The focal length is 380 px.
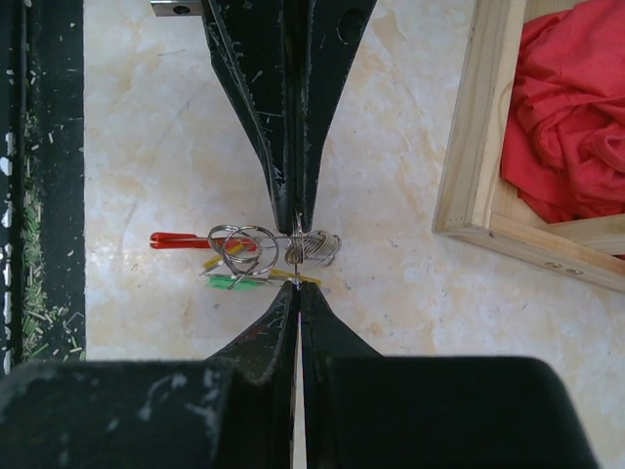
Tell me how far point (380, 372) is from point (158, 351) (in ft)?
0.861

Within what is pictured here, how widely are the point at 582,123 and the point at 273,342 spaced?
34.0 centimetres

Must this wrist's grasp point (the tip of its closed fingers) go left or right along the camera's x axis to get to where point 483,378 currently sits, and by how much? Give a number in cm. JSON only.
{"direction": "right", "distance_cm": 1.9}

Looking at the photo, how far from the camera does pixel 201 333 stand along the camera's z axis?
270 mm

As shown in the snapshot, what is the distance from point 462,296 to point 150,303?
9.91 inches

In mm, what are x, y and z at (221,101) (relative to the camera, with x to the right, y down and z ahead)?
(-70, -104, 291)

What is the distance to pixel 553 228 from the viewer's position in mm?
323

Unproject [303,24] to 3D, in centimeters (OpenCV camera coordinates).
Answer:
(-0.2, -5.6, 9.9)

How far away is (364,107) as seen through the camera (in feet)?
1.065

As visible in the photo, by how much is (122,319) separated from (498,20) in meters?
0.382

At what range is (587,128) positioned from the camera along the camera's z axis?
30.9 cm

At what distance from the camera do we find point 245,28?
0.313 feet

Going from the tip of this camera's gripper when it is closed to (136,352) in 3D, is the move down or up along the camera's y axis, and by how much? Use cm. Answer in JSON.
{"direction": "down", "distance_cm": 5.7}

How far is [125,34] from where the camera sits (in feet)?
0.908

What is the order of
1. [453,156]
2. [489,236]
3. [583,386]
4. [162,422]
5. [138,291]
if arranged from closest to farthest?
[162,422], [138,291], [489,236], [453,156], [583,386]

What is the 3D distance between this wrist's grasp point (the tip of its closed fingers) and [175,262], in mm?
153

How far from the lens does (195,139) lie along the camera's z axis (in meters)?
0.283

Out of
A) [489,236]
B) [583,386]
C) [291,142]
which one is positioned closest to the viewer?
[291,142]

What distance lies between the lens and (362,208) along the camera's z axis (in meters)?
0.314

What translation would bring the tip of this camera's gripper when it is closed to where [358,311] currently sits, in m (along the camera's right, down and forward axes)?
(0.041, 0.038, 0.156)

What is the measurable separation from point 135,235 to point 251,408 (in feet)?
0.836

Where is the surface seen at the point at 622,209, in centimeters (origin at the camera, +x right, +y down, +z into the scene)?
(26.4, -2.4, 32.2)

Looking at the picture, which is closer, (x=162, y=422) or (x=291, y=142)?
(x=162, y=422)

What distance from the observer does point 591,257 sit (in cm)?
30.8

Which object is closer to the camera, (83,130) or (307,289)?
(307,289)

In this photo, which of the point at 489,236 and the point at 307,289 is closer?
the point at 307,289

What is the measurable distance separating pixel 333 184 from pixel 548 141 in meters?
0.183
